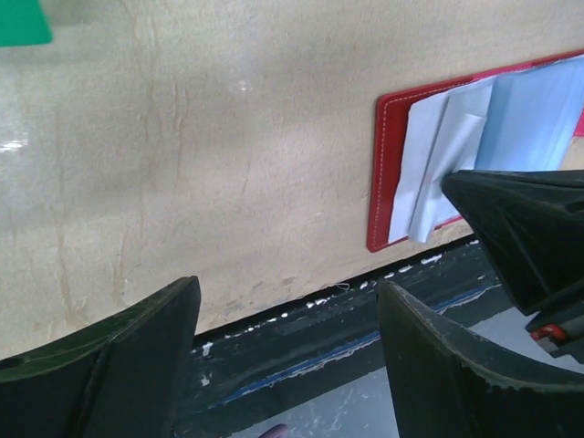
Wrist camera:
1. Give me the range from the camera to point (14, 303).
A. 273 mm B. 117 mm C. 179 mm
C
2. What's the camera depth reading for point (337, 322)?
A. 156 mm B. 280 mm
B
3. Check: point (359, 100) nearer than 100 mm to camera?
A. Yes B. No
B
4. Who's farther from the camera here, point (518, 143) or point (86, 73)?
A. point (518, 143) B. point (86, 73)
A
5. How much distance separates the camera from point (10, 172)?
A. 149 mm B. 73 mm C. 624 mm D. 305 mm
A
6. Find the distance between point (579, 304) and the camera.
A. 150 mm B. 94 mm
A
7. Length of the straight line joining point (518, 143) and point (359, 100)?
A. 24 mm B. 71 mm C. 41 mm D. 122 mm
D
